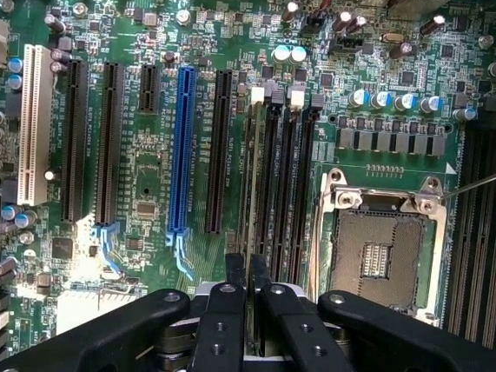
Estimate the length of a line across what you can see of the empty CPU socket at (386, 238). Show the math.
True size ≈ 7.0 cm
Opposite edges: (320, 231), (440, 245)
Apparent size = √((440 − 320)² + (245 − 231)²) = 121 px
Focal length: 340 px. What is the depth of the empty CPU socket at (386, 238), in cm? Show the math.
Depth = focal length × true size / apparent size = 340 × 7.0 / 121 = 19.7 cm
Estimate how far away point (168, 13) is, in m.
0.19
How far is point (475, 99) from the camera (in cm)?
19.2
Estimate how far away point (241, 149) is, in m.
0.19
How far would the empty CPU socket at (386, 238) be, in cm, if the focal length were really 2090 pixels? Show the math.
Depth = focal length × true size / apparent size = 2090 × 7.0 / 121 = 120.9 cm
